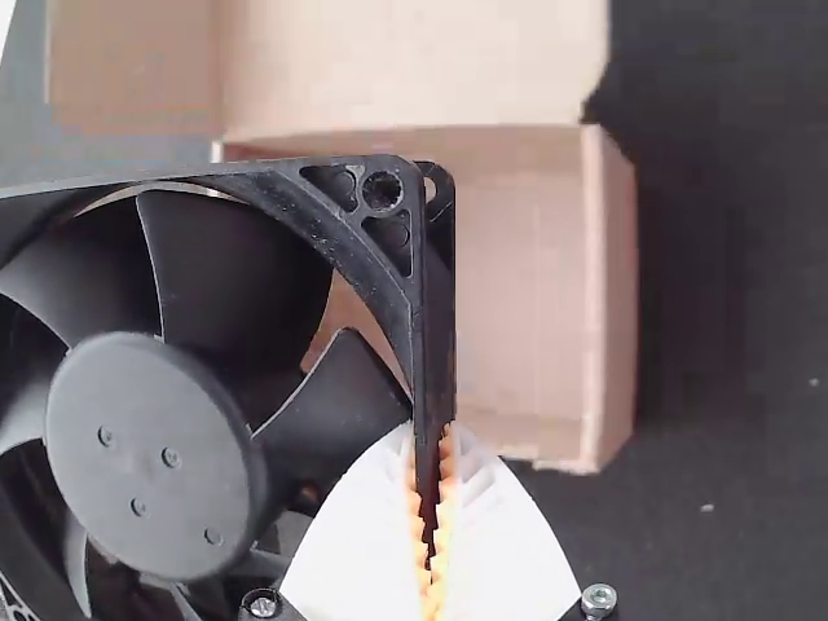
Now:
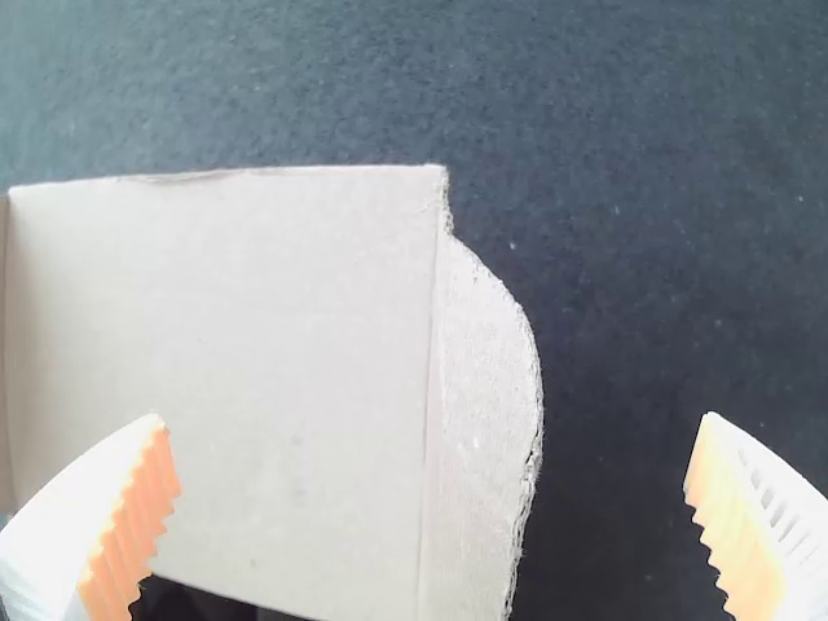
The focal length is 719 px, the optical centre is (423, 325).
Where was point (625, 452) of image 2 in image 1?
[735, 65]
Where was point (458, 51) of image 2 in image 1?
out of view
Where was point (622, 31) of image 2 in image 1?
out of view
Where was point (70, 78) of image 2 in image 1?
out of view
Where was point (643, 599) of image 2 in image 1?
[769, 182]
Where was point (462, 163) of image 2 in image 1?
out of view
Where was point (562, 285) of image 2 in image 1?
out of view
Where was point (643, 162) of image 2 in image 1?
out of view
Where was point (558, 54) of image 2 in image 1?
out of view
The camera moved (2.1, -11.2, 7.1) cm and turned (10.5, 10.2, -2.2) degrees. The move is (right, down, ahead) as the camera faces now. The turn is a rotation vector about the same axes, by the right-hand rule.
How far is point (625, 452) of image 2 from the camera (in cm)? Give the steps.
In image 1: (735, 65)
Lens distortion: too large to triangulate
Depth ≈ 25.9 cm
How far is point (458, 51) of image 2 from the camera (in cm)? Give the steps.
In image 1: out of view, so can't triangulate
Depth ≈ 31.0 cm
